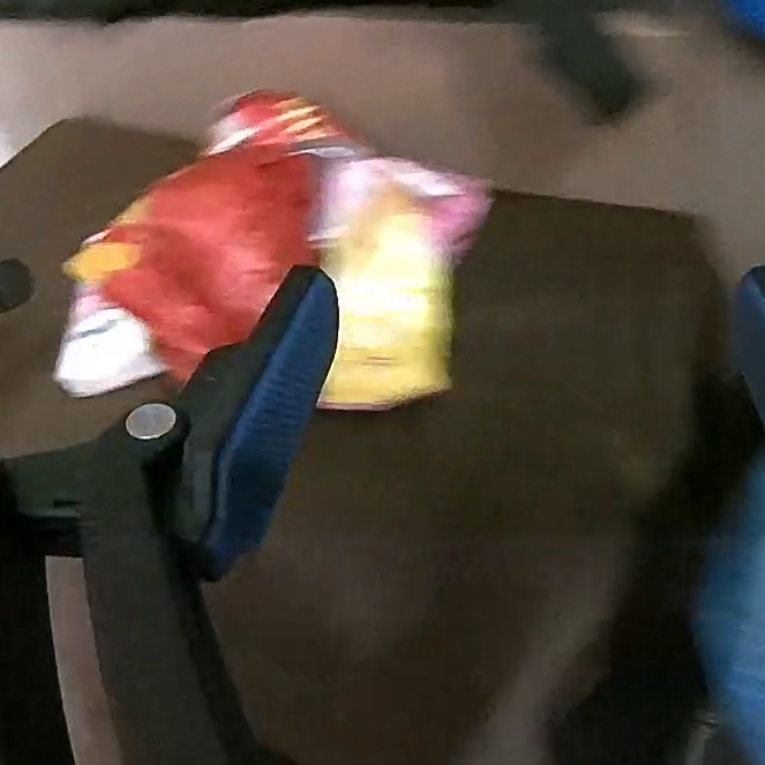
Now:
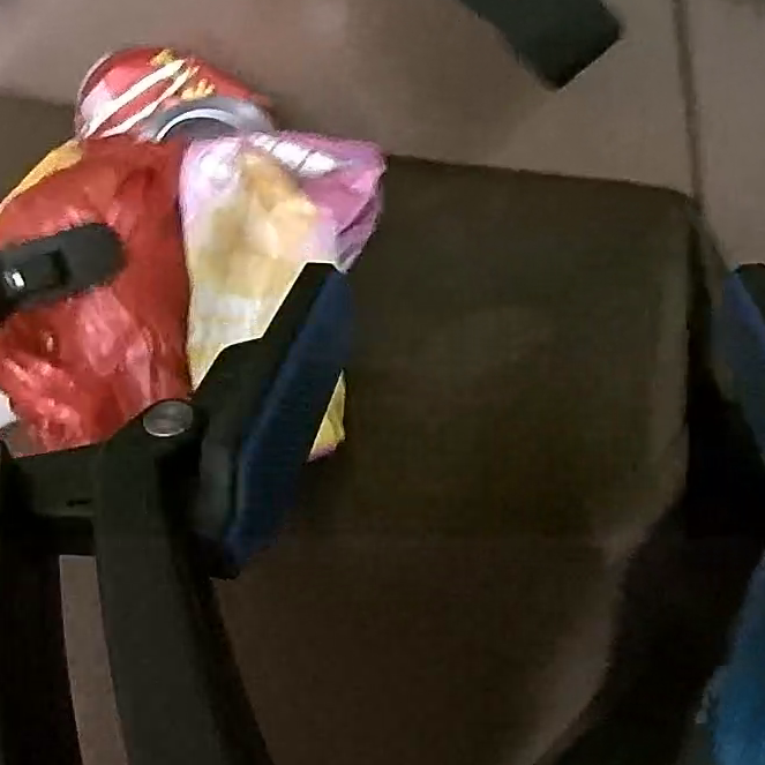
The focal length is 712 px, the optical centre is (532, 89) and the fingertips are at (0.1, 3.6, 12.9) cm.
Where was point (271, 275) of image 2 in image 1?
[387, 269]
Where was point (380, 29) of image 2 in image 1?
[462, 83]
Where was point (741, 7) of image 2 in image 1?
[747, 77]
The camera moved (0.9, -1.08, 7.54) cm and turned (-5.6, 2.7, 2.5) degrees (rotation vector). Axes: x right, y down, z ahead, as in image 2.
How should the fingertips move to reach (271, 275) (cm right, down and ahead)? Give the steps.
In image 1: (387, 269)
Lens distortion: too large to triangulate
Estimated depth ≈ 20.1 cm
Right of the camera ≈ -7.9 cm
Down from the camera ≈ 5.6 cm
From the fingertips = (right, down, depth) − fingertips = (-7.9, 5.6, 20.1) − (0.1, 3.6, 12.9) = (-8.0, 2.0, 7.2) cm
Between the fingers? no
